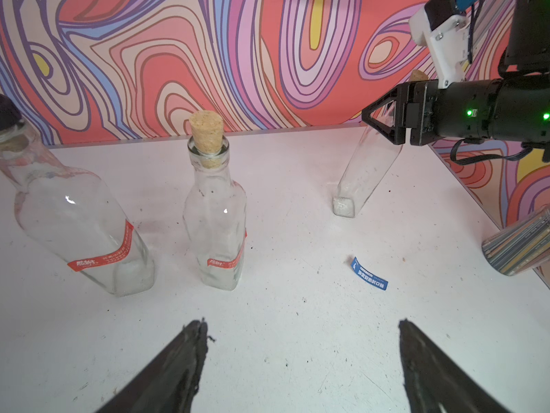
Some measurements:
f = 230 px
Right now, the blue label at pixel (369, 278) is 36.9 centimeters from the gripper tips.
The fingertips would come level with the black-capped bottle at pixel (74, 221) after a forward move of 10.8 centimeters.
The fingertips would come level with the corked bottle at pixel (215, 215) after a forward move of 12.4 centimeters.
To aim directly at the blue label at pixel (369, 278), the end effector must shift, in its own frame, down.
